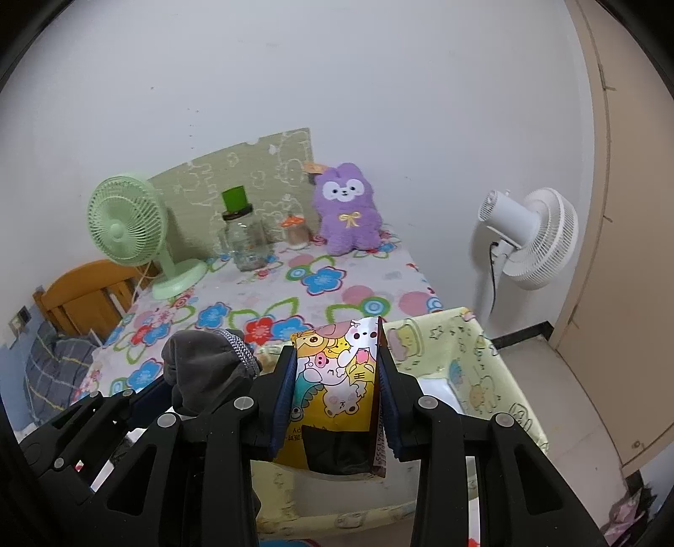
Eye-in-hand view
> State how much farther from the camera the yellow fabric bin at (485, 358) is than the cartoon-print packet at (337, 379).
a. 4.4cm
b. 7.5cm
b. 7.5cm
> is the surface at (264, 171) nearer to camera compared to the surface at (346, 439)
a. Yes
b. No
b. No
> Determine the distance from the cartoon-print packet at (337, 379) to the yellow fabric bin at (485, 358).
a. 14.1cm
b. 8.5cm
a. 14.1cm
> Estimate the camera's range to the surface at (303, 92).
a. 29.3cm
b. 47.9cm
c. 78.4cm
b. 47.9cm
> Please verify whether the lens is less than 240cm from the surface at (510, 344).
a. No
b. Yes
b. Yes
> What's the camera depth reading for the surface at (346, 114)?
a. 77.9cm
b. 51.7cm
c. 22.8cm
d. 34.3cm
b. 51.7cm
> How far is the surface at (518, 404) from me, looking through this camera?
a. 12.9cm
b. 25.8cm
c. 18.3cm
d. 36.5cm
a. 12.9cm
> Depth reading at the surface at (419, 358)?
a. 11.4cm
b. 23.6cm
b. 23.6cm
